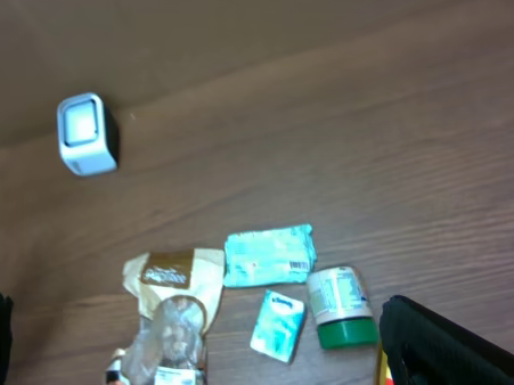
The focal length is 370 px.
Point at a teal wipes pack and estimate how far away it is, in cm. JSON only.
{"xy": [270, 254], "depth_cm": 50.2}
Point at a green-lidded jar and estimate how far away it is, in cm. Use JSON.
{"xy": [339, 299], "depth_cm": 41.2}
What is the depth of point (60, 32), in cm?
60.3
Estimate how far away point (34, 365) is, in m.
0.554
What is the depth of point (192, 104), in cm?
70.3
